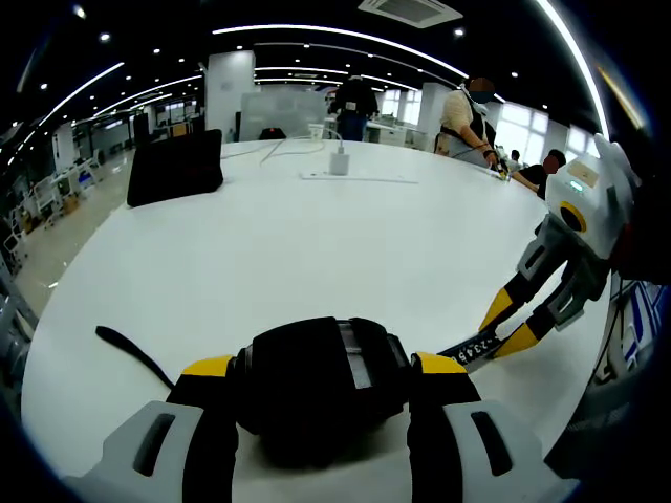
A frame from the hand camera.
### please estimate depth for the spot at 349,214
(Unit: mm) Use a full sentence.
The depth of the spot at 349,214 is 347 mm.

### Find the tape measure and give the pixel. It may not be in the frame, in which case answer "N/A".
319,383

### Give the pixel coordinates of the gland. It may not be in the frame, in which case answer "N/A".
N/A

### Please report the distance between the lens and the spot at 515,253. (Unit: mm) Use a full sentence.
The estimated depth of the spot at 515,253 from the camera is 315 mm.

